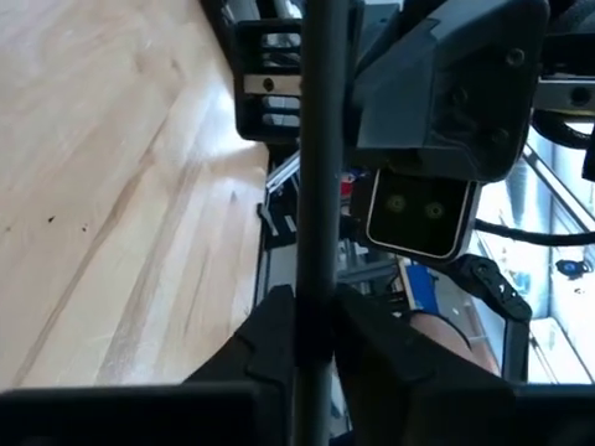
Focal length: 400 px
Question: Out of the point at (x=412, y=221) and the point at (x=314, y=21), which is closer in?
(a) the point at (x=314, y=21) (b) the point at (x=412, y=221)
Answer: (a) the point at (x=314, y=21)

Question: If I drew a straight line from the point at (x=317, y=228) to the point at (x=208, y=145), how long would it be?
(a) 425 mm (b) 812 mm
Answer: (a) 425 mm

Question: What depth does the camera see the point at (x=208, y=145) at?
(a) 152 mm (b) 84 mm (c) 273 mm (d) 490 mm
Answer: (d) 490 mm

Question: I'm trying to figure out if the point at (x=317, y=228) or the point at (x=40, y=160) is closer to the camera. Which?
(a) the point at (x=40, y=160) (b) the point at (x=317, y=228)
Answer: (b) the point at (x=317, y=228)

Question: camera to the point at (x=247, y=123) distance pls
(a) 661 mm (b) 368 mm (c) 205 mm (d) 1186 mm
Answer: (c) 205 mm

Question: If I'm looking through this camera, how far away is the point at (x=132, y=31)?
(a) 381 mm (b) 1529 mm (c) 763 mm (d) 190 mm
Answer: (a) 381 mm

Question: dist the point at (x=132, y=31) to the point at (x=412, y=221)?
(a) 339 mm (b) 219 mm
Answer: (a) 339 mm

